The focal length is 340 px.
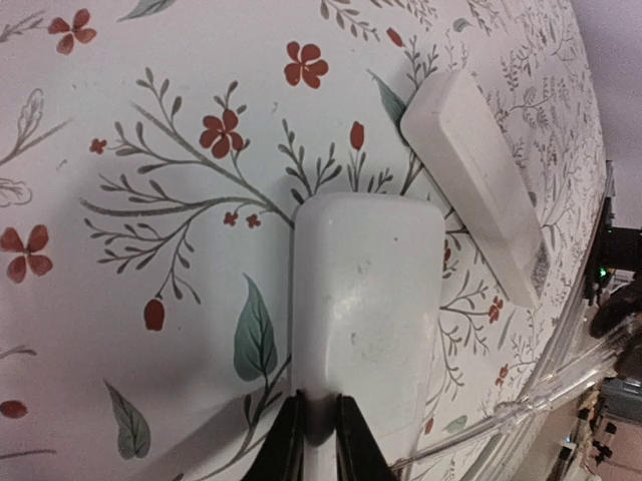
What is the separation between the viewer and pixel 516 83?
185 millimetres

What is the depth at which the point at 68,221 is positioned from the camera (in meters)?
0.065

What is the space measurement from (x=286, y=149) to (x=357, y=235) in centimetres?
3.2

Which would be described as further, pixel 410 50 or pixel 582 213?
pixel 582 213

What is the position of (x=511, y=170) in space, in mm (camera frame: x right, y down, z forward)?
(87, -29, 135)

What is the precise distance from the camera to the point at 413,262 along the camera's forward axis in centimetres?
10.3

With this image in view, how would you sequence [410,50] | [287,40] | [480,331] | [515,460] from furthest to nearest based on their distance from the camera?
[515,460] → [480,331] → [410,50] → [287,40]

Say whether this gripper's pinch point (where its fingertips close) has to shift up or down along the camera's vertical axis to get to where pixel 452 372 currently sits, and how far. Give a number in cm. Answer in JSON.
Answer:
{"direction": "down", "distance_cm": 1.9}

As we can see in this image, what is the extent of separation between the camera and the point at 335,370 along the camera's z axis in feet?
0.296

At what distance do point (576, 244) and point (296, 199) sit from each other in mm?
347

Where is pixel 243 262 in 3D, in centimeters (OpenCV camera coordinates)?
(-2.0, 0.7, 9.1)

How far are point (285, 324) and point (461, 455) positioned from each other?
7.26 inches

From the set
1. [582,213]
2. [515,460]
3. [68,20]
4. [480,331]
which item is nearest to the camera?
[68,20]

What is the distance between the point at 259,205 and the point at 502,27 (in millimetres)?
208

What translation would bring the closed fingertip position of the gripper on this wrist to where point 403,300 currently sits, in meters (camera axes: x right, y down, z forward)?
(0.026, -0.032, 0.009)

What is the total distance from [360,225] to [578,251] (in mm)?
354

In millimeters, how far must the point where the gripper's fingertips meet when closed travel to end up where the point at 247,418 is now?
23

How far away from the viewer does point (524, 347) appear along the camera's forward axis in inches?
8.75

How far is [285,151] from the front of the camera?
0.315ft

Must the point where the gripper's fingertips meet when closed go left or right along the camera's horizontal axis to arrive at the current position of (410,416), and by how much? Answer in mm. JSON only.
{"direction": "right", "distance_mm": 34}

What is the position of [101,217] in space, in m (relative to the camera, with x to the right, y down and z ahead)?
(-0.051, -0.004, 0.069)

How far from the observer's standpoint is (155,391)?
7.9cm

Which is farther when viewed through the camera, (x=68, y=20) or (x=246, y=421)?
(x=246, y=421)

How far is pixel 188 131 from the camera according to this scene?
3.13 inches

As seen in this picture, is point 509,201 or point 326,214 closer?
point 326,214

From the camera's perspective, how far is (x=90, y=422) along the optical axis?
6.8cm

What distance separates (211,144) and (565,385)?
0.149 metres
